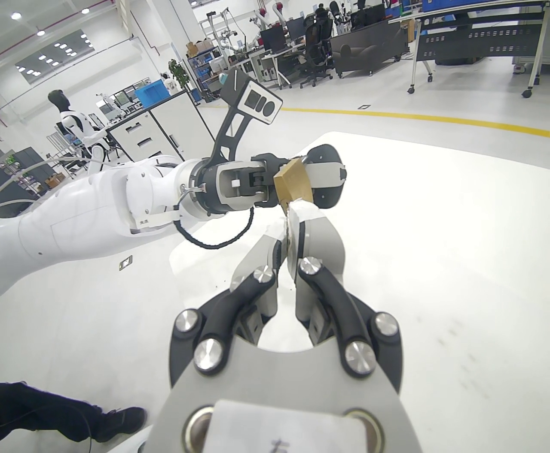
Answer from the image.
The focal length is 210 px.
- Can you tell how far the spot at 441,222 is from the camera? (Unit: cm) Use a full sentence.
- The depth of the spot at 441,222 is 30.9 cm.
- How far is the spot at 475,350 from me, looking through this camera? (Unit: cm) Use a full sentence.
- The spot at 475,350 is at a depth of 19.1 cm.
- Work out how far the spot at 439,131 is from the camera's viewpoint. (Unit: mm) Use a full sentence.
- In this image, the depth of the spot at 439,131 is roughly 1547 mm.
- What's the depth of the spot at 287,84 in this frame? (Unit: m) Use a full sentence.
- The distance from the camera to the spot at 287,84 is 4.425 m.
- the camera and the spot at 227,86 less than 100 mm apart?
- no
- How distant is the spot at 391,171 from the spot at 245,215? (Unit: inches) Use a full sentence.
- Taking depth into account, the spot at 245,215 and the spot at 391,171 are 13.4 in apart.
